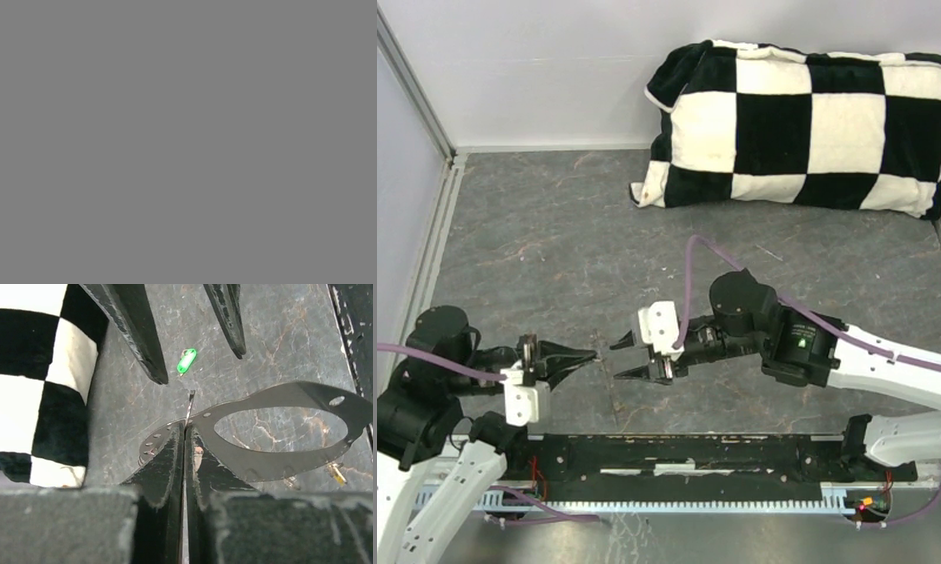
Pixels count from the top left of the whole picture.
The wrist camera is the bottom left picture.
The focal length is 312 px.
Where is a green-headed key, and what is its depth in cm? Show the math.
Location: (186, 359)
Edge pixels: (178, 372), (193, 348)
Apparent size = √((193 - 178)² + (372 - 348)²) = 28 px
Physical size ≈ 5.2 cm
Distance = focal length · physical size / apparent size = 312 · 5.2 / 28 = 57.9 cm
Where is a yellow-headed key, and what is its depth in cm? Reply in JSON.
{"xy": [336, 473], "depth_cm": 35.2}
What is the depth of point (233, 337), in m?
0.134
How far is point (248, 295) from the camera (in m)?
0.534
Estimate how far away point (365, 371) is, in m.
0.371
